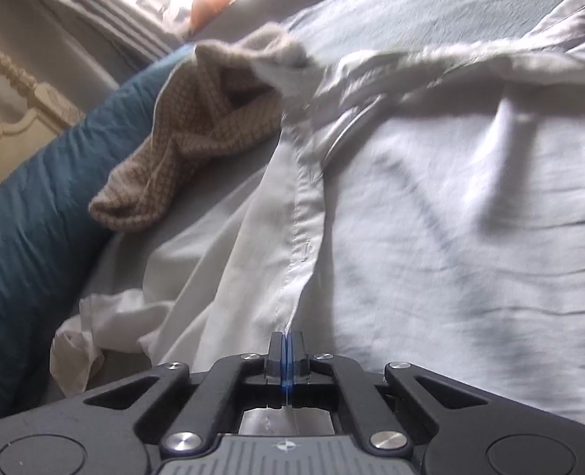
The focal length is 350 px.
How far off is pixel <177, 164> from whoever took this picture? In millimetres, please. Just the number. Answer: 456
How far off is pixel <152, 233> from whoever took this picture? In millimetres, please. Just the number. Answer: 452
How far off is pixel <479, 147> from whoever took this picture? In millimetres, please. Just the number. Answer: 176
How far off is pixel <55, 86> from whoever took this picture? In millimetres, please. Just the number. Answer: 1143
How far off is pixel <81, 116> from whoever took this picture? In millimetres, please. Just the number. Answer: 1189
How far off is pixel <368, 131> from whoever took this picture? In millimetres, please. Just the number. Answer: 254
